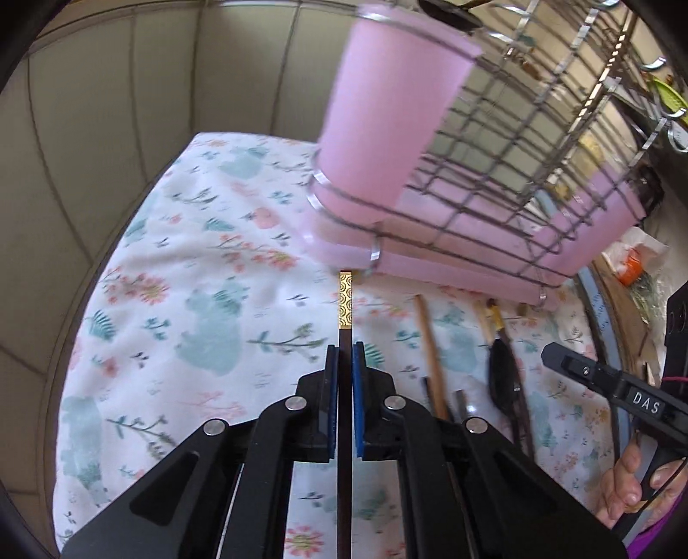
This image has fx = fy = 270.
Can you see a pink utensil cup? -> Yes.
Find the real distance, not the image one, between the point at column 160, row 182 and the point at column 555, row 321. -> 17.2 in.
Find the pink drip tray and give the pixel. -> column 430, row 262
